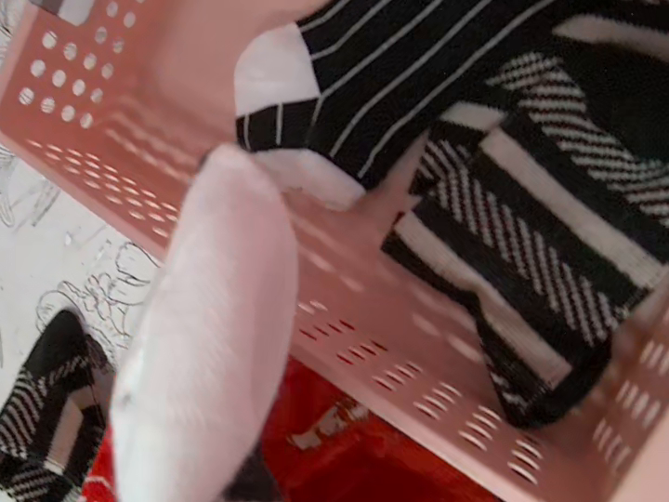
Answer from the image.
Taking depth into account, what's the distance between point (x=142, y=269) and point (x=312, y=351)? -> around 156 millimetres
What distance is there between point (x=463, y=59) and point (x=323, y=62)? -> around 60 millimetres
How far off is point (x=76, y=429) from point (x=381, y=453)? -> around 154 millimetres
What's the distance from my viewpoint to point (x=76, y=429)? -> around 306 millimetres
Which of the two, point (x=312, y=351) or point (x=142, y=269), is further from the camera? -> point (x=142, y=269)
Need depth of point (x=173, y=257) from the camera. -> around 86 millimetres
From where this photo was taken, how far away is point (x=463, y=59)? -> around 286 millimetres
